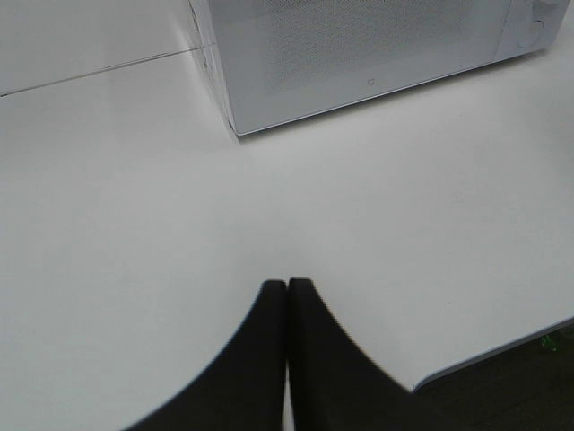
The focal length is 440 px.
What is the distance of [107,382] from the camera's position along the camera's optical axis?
1.190ft

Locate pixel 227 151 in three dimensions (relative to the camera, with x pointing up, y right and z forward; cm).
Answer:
(5.4, -7.0, 53.3)

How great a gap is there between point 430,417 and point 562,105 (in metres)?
0.583

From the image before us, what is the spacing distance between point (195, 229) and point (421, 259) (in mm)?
226

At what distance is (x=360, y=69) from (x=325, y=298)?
0.882ft

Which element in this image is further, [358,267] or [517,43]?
[517,43]

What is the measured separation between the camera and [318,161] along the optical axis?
0.508 m

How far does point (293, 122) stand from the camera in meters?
0.555

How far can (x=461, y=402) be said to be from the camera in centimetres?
96.0

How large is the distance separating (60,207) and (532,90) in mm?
579

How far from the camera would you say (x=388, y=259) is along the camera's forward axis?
41.5 cm

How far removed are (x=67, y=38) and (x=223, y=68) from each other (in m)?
0.350

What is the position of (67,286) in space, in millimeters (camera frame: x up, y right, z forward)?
(-87, -207, 426)

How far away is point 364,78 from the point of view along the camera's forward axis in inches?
20.60

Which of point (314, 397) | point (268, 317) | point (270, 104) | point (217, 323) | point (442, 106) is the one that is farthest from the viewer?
point (442, 106)

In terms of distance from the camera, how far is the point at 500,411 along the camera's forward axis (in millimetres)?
1060

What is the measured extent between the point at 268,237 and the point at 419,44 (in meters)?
0.284

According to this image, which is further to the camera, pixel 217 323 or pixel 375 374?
pixel 217 323

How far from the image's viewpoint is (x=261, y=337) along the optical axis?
0.086m

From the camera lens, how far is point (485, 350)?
35.5 cm

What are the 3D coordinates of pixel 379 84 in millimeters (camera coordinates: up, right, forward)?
(135, 114, 538)

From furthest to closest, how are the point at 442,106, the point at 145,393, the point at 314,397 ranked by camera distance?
the point at 442,106, the point at 145,393, the point at 314,397

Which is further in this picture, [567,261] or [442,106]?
[442,106]
